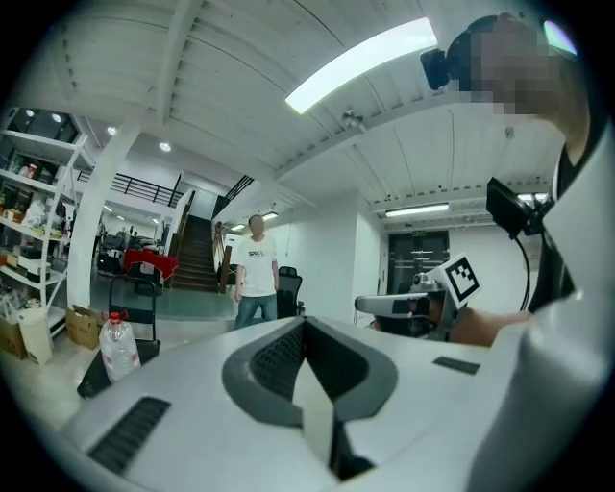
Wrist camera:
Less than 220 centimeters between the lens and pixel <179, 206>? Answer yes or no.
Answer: no
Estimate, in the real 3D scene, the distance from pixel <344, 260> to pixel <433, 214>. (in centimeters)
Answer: 287.0 centimeters
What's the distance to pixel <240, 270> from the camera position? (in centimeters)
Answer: 158.3 centimeters
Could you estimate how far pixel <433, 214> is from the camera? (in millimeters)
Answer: 3012 millimeters
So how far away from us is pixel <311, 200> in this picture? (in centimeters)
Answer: 310.6 centimeters
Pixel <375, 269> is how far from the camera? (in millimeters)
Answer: 3186 millimeters
